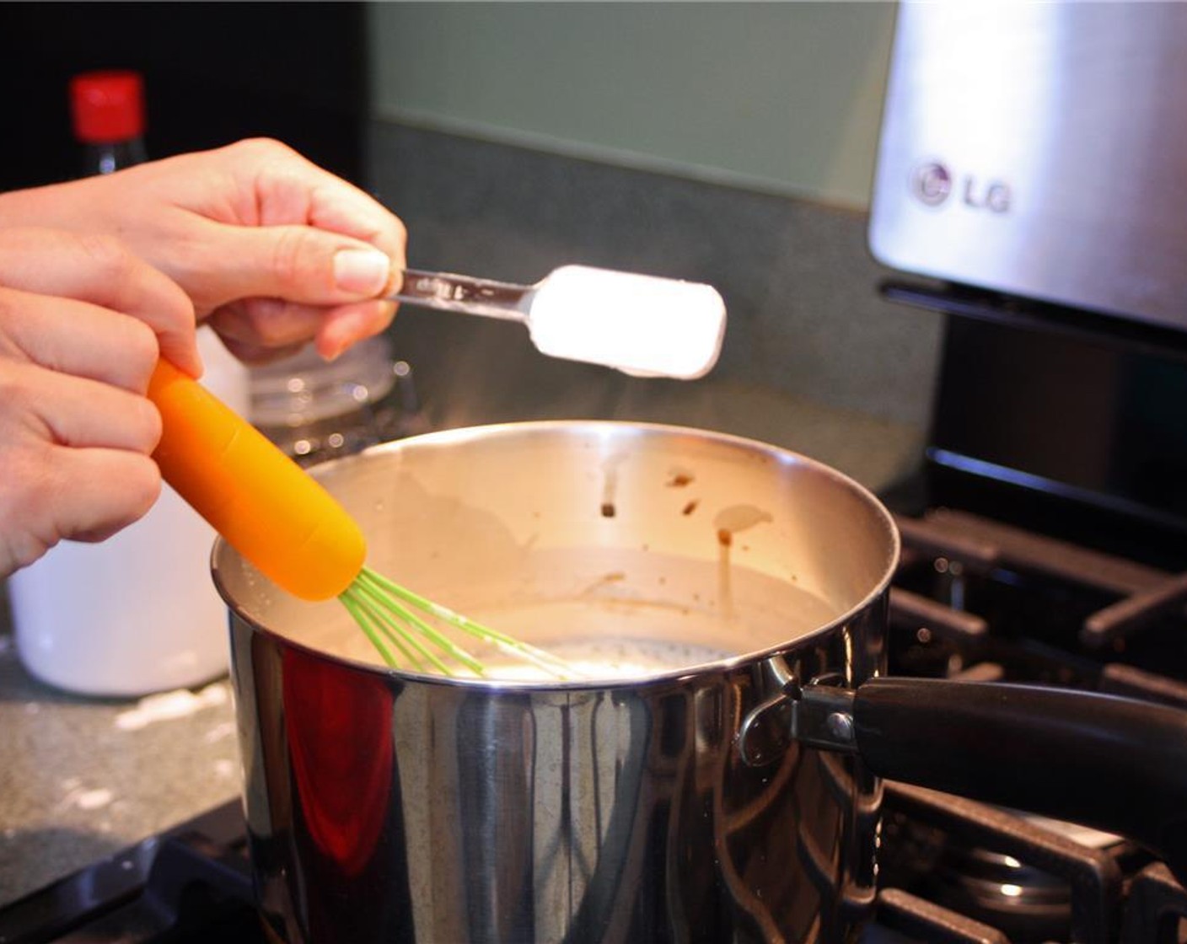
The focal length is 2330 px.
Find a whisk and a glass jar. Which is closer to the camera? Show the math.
Whisk: at (305, 531), depth: about 67.0 cm
Glass jar: at (335, 401), depth: about 104.6 cm
Compare the depths: 67.0 < 104.6
Closer to the camera: whisk
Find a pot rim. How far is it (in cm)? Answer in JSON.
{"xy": [585, 685], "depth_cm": 60.6}
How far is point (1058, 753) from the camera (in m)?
0.596
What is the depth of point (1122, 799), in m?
0.591
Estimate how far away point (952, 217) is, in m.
0.886
